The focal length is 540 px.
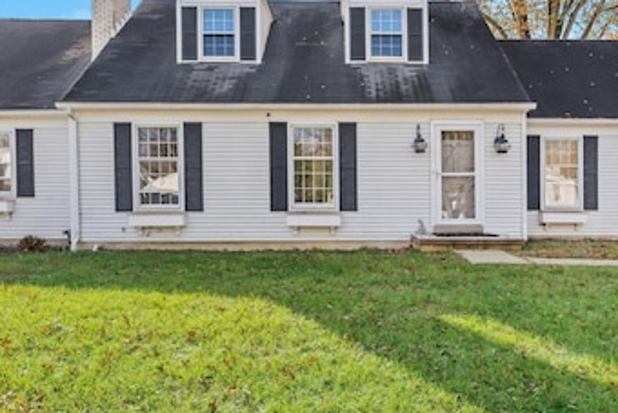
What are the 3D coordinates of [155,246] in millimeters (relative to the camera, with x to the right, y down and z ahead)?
(-3137, 804, 11668)

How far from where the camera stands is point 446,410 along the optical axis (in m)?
3.79

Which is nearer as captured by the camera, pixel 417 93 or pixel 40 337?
pixel 40 337

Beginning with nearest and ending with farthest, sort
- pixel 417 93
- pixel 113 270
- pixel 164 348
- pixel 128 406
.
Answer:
1. pixel 128 406
2. pixel 164 348
3. pixel 113 270
4. pixel 417 93

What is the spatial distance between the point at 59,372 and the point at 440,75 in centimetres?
948

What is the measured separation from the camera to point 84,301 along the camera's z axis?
684 centimetres

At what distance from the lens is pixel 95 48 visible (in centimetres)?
1331

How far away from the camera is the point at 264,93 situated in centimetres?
1145

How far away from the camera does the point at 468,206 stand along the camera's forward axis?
11174 mm

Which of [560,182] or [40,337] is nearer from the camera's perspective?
[40,337]

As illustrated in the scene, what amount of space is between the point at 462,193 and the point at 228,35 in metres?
6.41

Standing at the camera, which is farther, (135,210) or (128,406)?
(135,210)

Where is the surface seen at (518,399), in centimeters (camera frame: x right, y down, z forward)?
(158, 144, 392)

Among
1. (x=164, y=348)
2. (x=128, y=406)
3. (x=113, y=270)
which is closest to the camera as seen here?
(x=128, y=406)

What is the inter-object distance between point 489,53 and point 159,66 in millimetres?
7611

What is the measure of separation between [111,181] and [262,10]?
5.20 meters

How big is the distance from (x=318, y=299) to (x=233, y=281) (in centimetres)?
171

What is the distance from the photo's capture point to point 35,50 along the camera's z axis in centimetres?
1454

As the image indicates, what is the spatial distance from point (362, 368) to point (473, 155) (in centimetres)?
760

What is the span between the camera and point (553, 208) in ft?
37.9

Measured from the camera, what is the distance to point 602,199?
11.5m

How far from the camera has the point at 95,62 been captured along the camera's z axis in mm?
12483

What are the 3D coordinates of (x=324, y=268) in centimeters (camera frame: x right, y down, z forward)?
(29, 98, 873)
